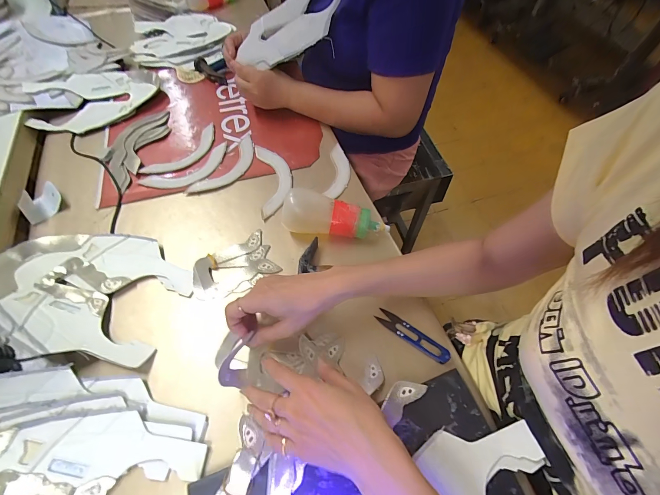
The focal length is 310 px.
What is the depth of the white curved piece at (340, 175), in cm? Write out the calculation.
Opposite edges: (339, 143), (329, 197)
Physical size: about 9.7 cm
Size in pixels = sqrt((339 - 329)^2 + (197 - 143)^2) = 55 px
Depth = focal length * physical size / size in pixels = 310 * 9.7 / 55 = 54.7 cm
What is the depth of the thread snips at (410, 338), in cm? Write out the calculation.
Opposite edges: (379, 310), (451, 358)
Physical size: about 11.1 cm
Size in pixels = sqrt((451 - 379)^2 + (358 - 310)^2) = 87 px
Depth = focal length * physical size / size in pixels = 310 * 11.1 / 87 = 39.6 cm
